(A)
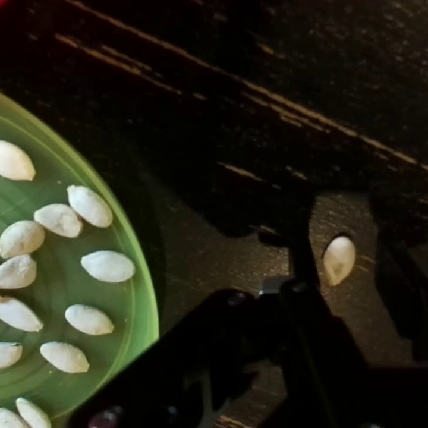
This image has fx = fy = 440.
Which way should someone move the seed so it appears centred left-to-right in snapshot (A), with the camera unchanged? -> Right.
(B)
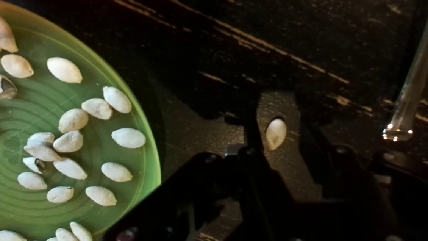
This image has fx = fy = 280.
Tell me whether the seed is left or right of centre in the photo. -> Left.
